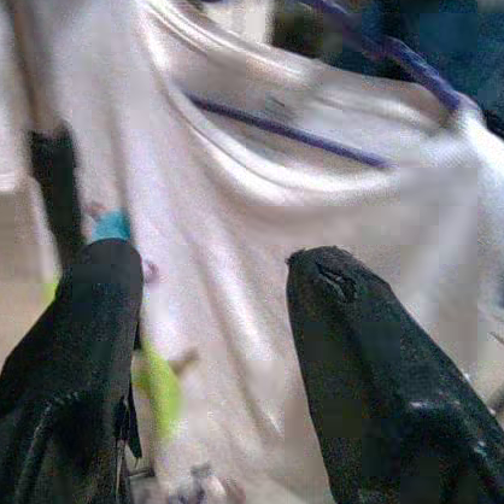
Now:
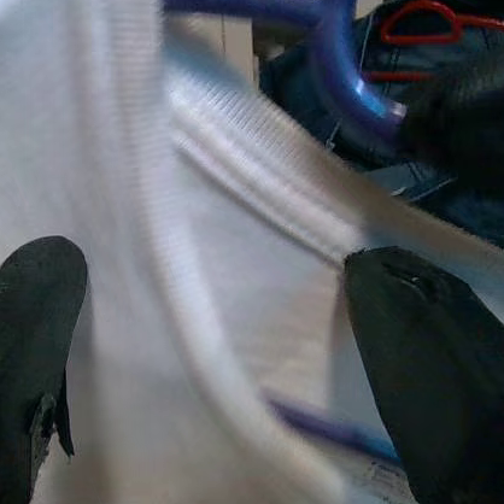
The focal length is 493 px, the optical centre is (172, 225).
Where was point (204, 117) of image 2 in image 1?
moved
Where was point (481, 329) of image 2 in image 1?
on the gripper
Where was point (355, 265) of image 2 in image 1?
on the gripper
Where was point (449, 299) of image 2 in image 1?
on the gripper
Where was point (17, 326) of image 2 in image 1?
on the gripper
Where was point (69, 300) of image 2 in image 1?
on the gripper
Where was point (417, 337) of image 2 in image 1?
on the gripper
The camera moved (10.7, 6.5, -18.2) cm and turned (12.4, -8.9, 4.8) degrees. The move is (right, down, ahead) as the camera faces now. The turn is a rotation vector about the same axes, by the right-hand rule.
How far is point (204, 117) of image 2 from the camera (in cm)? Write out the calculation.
In image 1: it moved, so can't triangulate
Estimated depth: about 10.2 cm
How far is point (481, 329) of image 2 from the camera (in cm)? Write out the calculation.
In image 1: it moves with the camera, so can't triangulate
Estimated depth: about 6.8 cm
